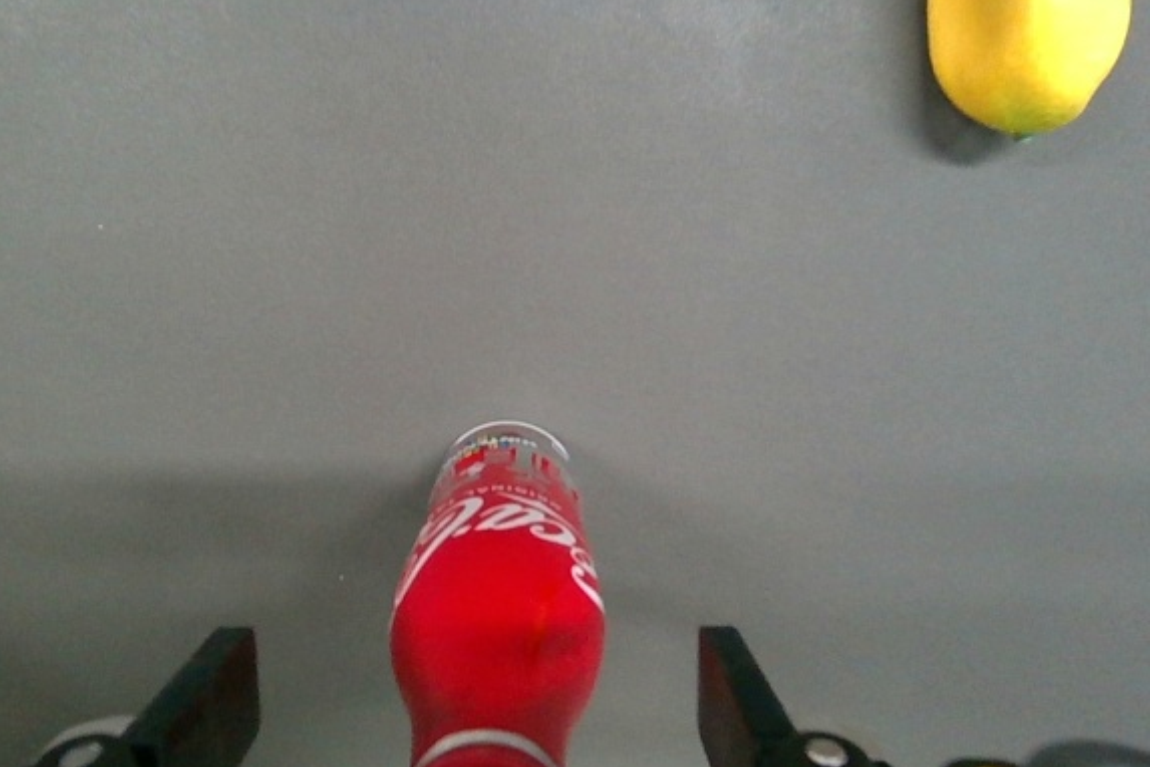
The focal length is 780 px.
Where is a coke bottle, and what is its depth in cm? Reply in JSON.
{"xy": [494, 651], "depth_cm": 14.5}
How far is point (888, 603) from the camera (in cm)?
30.2
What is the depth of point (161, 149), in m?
0.265
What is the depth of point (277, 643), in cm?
29.8
